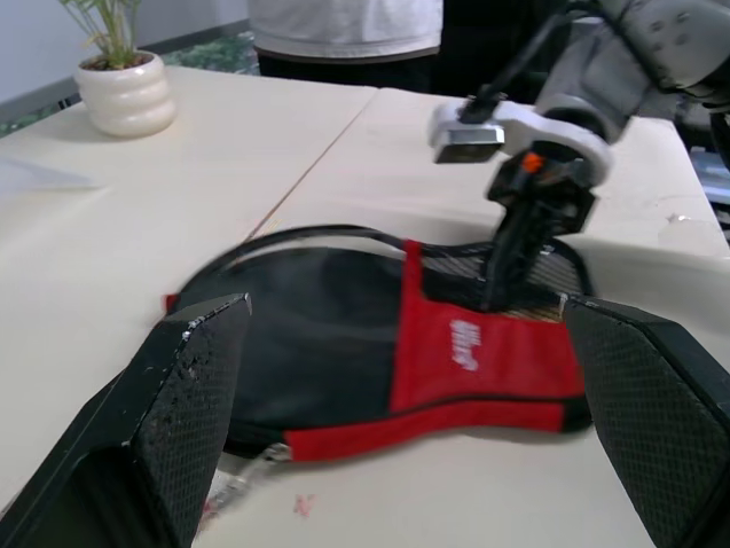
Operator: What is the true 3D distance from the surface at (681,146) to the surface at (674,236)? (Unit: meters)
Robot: 0.211 meters
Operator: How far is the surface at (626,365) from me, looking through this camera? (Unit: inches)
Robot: 3.0 inches
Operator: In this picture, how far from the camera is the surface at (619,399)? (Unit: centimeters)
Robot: 7.9 centimeters
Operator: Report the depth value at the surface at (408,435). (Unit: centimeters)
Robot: 22.9 centimeters
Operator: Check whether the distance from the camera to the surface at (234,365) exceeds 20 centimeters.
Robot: No
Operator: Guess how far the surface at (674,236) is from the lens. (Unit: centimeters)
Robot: 38.4 centimeters
